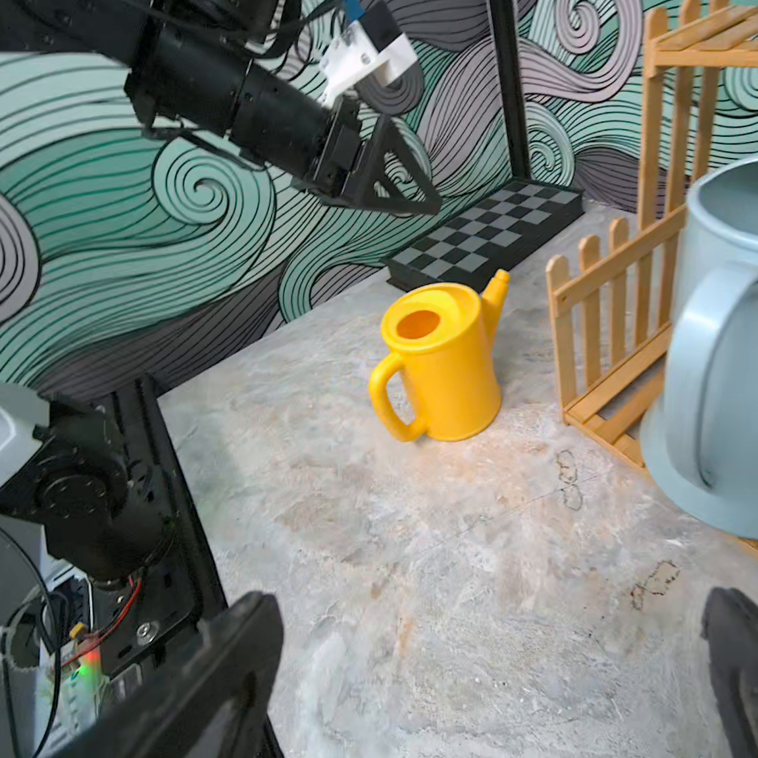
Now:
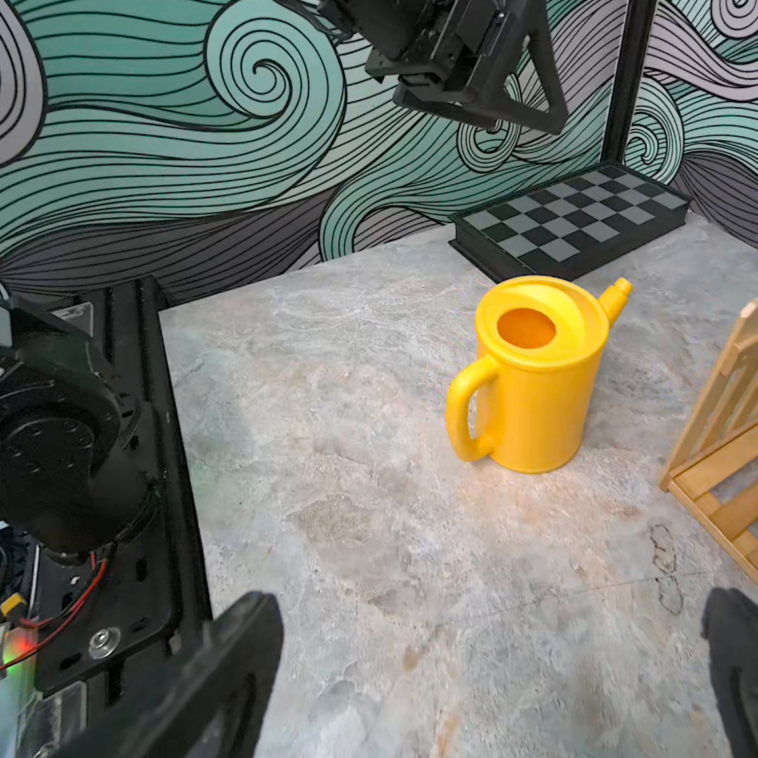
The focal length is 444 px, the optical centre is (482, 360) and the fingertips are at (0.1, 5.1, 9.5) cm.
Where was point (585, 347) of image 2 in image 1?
[461, 324]
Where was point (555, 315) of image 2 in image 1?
[438, 309]
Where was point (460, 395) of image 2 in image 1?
[376, 389]
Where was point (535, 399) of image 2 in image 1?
[436, 376]
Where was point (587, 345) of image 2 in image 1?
[462, 323]
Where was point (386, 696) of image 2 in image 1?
[359, 619]
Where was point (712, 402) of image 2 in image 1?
[568, 342]
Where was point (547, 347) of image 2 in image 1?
[433, 333]
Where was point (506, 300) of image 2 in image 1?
[403, 309]
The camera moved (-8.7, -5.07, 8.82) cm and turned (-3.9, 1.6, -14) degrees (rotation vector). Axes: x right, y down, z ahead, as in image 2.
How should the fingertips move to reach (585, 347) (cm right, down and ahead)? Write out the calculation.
Same point in image 1: (461, 324)
Lens distortion: small
Without the rotation = (461, 324) rotated by (3.9, -1.6, 14) degrees = (462, 288)
Disparity in x = 462 − 585 = -123 px
Pixels from centre = 462 − 482 = -20 px
Depth = (focal length × move right − pixels from centre × move ahead) / disparity = (444 × (-8.7) − (-20) × 8.82) / (-123) = (-3862.8 − (-176.4)) / (-123) = -3686.4 / (-123) = 30.0 cm
Right of the camera = (x − centre x) × depth / focal length = (585 − 482) × 30.0 / 444 = 7.0 cm
Down from the camera = (y − centre y) × depth / focal length = (347 − 360) × 30.0 / 444 = -0.9 cm
From the fingertips = (right, down, depth) − fingertips = (7.0, -0.9, 30.0) − (0.1, 5.1, 9.5) = (6.9, -6.0, 20.5) cm
Would closing now pinch that exact spot? no
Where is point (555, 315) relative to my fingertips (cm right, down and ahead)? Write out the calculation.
Same point in image 1: (438, 309)
Lens distortion: small
Without the rotation = (438, 309) rotated by (3.9, -1.6, 14) degrees = (443, 267)
Disparity in x = 443 − 555 = -112 px
Pixels from centre = 443 − 482 = -39 px
Depth = (focal length × move right − pixels from centre × move ahead) / disparity = (444 × (-8.7) − (-39) × 8.82) / (-112) = (-3862.8 − (-343.98)) / (-112) = -3518.82 / (-112) = 31.4 cm
Right of the camera ≈ 5.1 cm
Down from the camera ≈ -3.0 cm
From the fingertips = (right, down, depth) − fingertips = (5.1, -3.0, 31.4) − (0.1, 5.1, 9.5) = (5.0, -8.1, 21.9) cm
Would closing now pinch that exact spot? no
